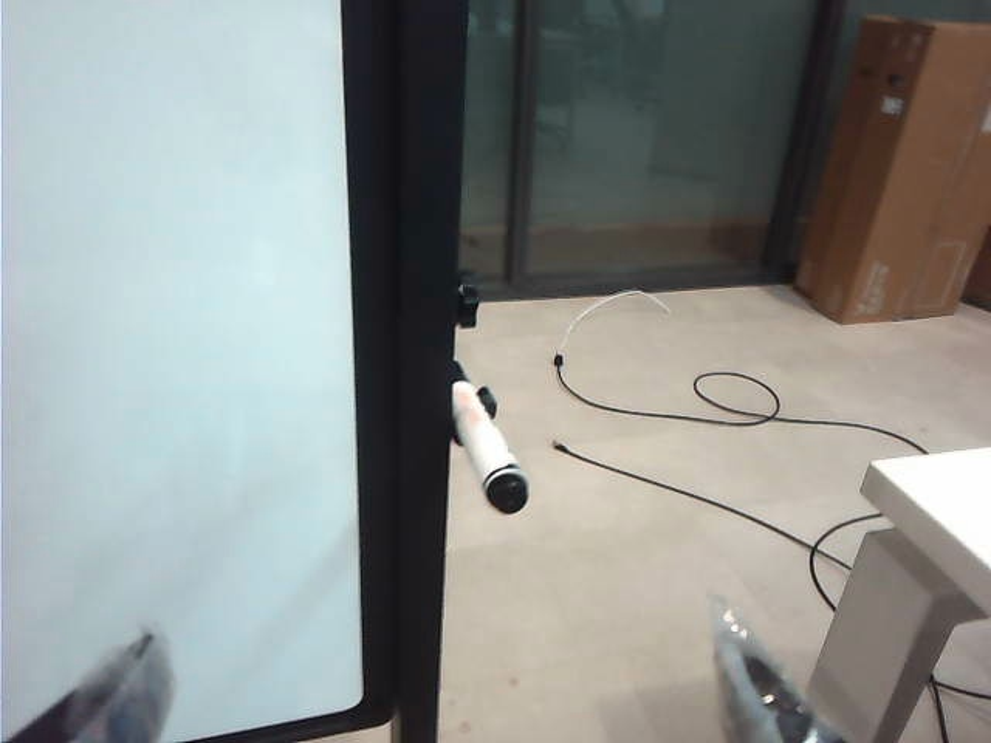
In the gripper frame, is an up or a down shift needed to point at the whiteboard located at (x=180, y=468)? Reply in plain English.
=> To aim directly at the whiteboard located at (x=180, y=468), the end effector must shift, in its own frame, down.
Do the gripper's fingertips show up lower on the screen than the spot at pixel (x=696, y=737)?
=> No.
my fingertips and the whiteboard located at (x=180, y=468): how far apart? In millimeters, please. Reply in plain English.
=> The separation between the fingertips and the whiteboard located at (x=180, y=468) measures 208 millimeters.
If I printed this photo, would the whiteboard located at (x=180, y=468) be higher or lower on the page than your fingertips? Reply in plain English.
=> In the photo, the whiteboard located at (x=180, y=468) appears higher than the fingertips.
